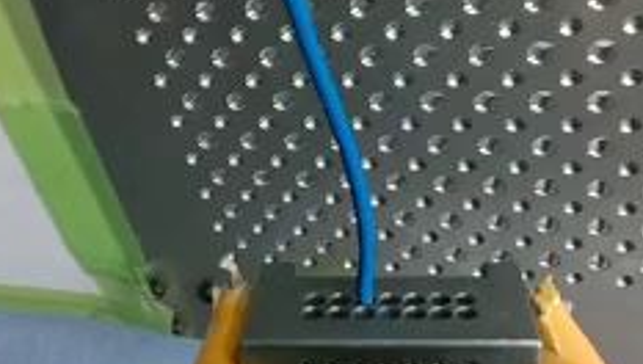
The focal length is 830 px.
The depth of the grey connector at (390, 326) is 4.5 in.
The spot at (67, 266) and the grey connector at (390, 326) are 14.6 in apart.
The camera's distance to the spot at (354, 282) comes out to 5.0 in.
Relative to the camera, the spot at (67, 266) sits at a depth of 17.9 in.
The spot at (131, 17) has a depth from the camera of 12.7 in.
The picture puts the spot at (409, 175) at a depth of 13.1 in.
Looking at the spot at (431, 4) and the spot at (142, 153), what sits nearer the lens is the spot at (431, 4).
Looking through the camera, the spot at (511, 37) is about 11.0 in away.
